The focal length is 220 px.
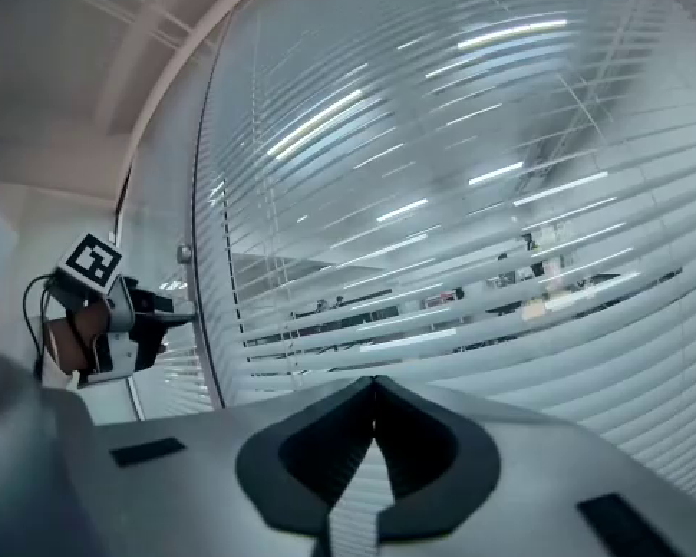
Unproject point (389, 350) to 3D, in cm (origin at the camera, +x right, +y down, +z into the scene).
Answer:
(3.3, 5.9, 16.7)

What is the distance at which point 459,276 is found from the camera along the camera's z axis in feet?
0.463

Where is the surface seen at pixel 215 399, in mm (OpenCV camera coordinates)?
(-216, 194, 301)

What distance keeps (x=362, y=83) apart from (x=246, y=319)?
0.302 meters

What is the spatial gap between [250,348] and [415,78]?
346 millimetres

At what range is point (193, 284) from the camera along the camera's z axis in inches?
12.87

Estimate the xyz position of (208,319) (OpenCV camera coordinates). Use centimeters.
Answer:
(-21.8, 6.4, 31.1)

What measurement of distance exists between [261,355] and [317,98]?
309 millimetres

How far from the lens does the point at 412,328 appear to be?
0.159 meters

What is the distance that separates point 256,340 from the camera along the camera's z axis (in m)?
0.254

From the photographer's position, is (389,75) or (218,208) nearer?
(389,75)

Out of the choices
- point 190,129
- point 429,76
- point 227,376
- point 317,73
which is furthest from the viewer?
point 190,129

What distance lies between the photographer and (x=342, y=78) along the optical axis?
7.54 inches

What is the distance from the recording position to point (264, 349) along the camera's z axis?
0.246 meters

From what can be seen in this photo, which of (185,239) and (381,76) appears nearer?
(381,76)

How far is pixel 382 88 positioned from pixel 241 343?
0.334m

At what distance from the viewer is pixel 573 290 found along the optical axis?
0.099 metres

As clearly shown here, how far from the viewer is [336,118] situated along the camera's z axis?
0.194 metres

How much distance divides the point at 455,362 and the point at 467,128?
18.2 centimetres

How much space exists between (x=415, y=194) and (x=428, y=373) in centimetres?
14.1

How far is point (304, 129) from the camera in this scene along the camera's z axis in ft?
0.707

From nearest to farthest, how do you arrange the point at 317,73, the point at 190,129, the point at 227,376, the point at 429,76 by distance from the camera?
the point at 429,76 → the point at 317,73 → the point at 227,376 → the point at 190,129

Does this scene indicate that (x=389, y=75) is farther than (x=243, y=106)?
No
